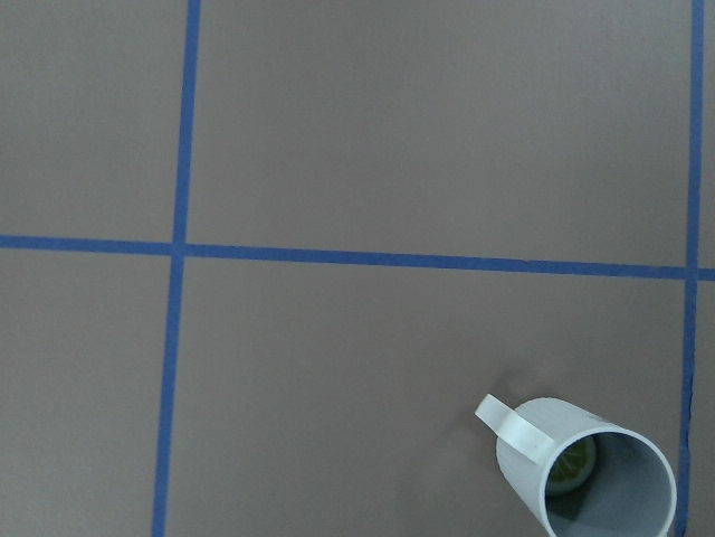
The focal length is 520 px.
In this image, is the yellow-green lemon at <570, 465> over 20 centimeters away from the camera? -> yes
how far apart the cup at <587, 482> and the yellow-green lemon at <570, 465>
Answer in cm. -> approximately 1.8 centimeters
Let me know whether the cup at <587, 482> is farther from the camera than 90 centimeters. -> no
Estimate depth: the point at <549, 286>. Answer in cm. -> approximately 40.6 centimeters
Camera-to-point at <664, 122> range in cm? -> approximately 41.3 centimeters
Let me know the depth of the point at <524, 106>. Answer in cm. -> approximately 40.9 centimeters
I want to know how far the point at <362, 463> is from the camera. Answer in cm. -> approximately 39.6 centimeters
